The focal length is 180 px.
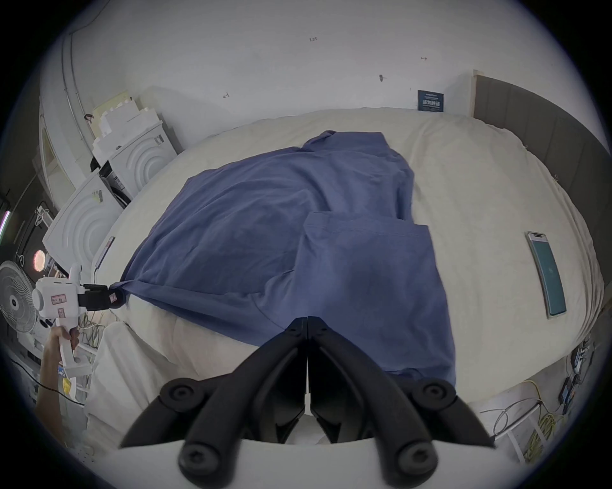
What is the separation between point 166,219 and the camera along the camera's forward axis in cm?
37.3

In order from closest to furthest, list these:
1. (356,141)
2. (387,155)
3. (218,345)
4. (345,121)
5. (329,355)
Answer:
1. (329,355)
2. (218,345)
3. (387,155)
4. (356,141)
5. (345,121)

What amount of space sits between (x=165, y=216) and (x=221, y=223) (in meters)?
0.278

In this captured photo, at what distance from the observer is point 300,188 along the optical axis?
1.024 feet

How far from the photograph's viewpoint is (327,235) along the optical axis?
213 mm

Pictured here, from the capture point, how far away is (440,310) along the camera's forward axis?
14.8 cm

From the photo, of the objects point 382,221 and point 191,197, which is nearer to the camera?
point 382,221

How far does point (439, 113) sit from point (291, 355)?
1.113 meters

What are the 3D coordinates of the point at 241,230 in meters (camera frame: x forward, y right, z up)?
(0.279, -0.103, 0.024)

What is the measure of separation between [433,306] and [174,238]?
1.481ft

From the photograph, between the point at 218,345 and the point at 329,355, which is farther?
the point at 218,345

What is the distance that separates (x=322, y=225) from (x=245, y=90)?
1210mm

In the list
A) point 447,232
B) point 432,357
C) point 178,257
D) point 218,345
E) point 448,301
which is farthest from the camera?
point 178,257

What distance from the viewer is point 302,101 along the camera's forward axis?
0.870 meters

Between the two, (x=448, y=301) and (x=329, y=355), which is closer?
(x=329, y=355)

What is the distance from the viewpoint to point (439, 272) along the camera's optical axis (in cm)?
17.9

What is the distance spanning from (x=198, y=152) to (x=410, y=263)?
1.057 m

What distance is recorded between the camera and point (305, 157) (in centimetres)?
38.4

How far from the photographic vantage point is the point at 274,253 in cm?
24.1

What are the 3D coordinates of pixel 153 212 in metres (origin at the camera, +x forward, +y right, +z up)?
(0.471, -0.520, 0.112)

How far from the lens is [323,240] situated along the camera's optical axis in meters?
0.210

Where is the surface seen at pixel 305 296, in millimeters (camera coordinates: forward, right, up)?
(181, 0, -53)

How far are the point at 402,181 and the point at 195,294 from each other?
36.3 cm
